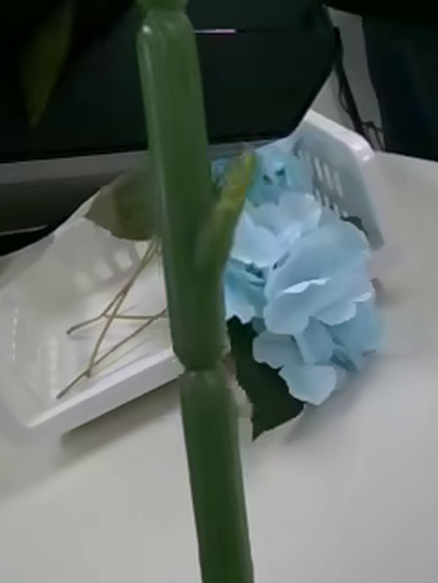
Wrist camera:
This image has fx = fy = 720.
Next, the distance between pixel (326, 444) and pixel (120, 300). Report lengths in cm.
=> 35.5 centimetres.
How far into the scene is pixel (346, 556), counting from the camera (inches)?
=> 15.4 inches.
